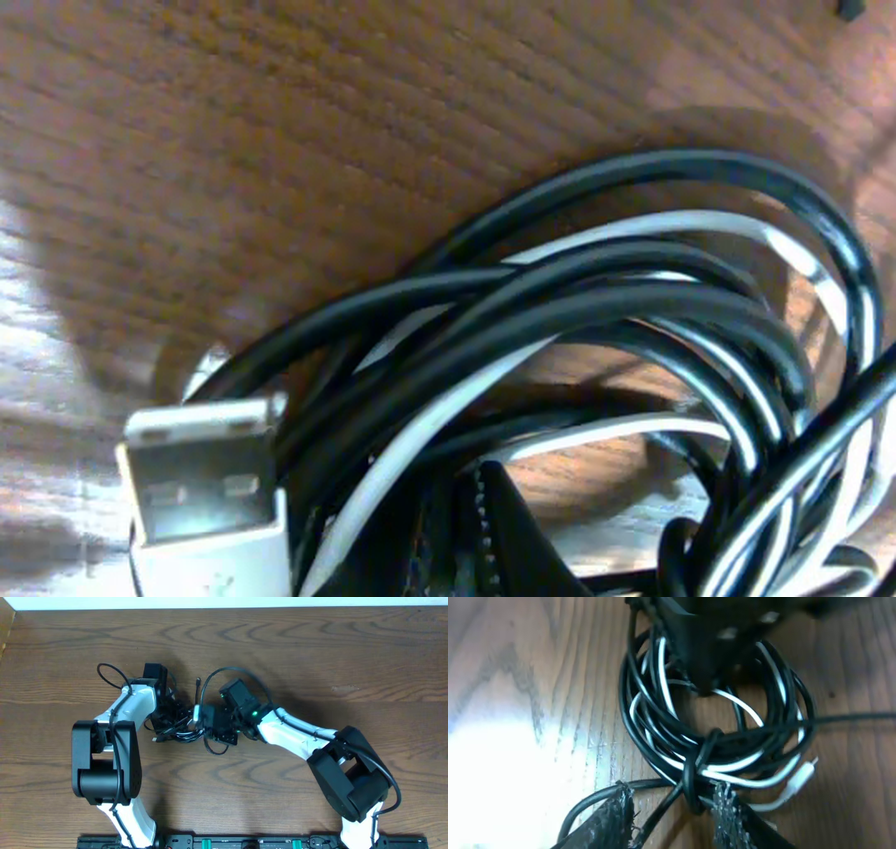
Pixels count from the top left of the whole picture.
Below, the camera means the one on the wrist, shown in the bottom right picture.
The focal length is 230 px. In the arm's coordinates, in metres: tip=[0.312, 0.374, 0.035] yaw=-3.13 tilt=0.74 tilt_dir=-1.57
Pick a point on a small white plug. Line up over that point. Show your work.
Small white plug: pixel (805, 771)
Where the gripper would land: (668, 802)
Gap right in the picture ≈ 0.083 m
Gap up in the picture ≈ 0.019 m
Picture right, in the arm's axes = (cos(yaw), sin(yaw)) = (cos(-3.13), sin(-3.13)) = (-1.000, -0.012)
Picture up, in the arm's axes = (-sin(yaw), cos(yaw)) = (0.012, -1.000)
Move = gap right · picture right + gap up · picture up = 0.083 · (-1.000, -0.012) + 0.019 · (0.012, -1.000) = (-0.083, -0.020) m
Target = tip + move = (0.312, 0.374) + (-0.083, -0.020) = (0.229, 0.354) m
Length of the move = √((-0.083)² + (-0.020)²) = 0.085 m
Lined up already (within 0.02 m)? 0.085 ≥ 0.02, so no
